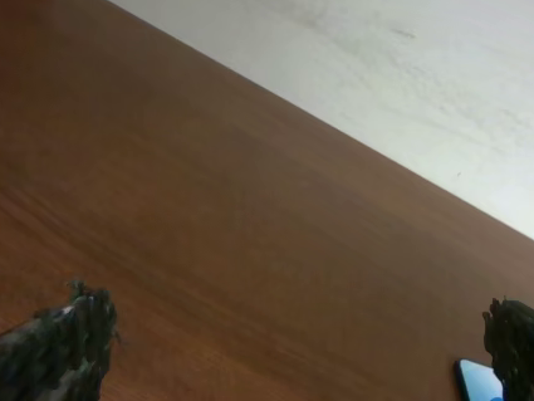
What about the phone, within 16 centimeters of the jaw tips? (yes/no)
No.

